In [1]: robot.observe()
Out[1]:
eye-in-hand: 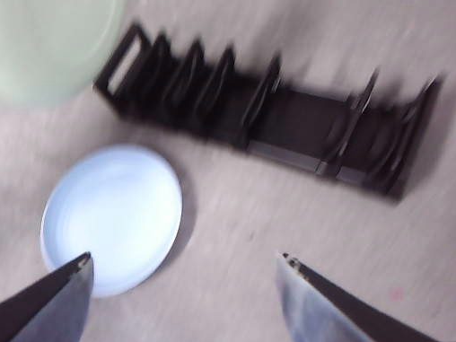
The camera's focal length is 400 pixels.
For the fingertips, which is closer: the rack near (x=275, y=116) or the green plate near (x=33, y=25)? That would be the green plate.
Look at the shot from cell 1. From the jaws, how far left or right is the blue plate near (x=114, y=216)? Around 10.4 centimeters to the left.
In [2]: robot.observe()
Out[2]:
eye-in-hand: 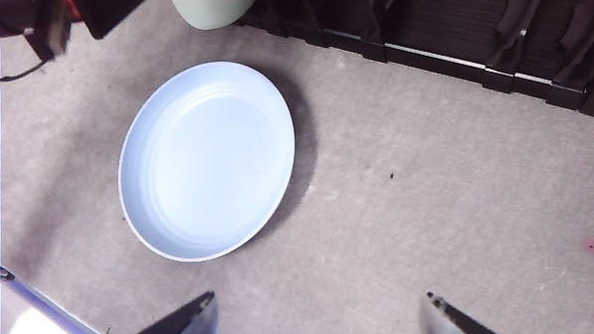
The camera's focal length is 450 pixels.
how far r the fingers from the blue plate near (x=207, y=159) roughly 36.0 centimeters
